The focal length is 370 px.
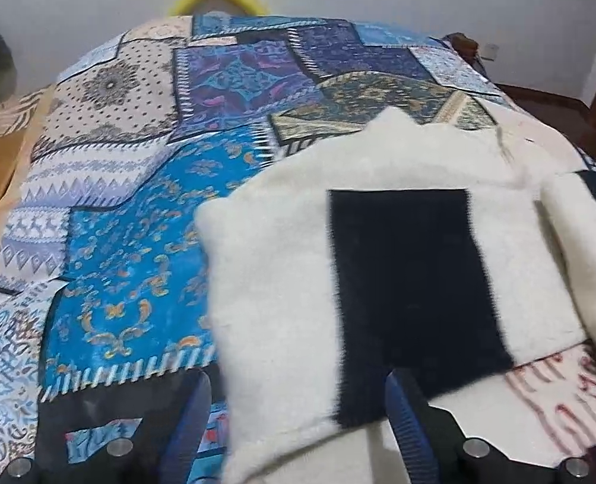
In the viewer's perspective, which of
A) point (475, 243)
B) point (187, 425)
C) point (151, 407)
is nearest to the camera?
point (187, 425)

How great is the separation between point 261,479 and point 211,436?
0.172ft

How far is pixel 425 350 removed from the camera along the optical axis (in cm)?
16.6

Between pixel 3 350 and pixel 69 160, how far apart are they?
275 millimetres

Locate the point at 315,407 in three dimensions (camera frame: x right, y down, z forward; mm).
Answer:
(7, 69, 142)

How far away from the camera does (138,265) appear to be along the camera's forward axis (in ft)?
0.800

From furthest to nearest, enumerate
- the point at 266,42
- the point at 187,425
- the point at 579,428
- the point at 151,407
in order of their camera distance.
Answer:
the point at 266,42 → the point at 151,407 → the point at 579,428 → the point at 187,425

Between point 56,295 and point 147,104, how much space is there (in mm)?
329

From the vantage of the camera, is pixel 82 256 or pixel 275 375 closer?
pixel 275 375

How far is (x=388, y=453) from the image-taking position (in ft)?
0.422

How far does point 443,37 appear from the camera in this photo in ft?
4.560

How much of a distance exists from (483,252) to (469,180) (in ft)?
0.212

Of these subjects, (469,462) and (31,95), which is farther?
(31,95)

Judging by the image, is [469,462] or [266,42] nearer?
[469,462]

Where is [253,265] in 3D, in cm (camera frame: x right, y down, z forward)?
(-2.5, 1.3, 20.4)

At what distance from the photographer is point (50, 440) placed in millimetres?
185

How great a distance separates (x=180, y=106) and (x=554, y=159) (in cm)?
46.8

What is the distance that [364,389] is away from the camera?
5.83 inches

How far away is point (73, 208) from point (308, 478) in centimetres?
38.9

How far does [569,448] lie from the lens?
0.116 metres

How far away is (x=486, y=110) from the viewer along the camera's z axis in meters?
0.360

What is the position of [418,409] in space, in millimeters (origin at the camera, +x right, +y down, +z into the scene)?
(33, 45, 88)

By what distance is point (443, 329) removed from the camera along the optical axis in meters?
0.175
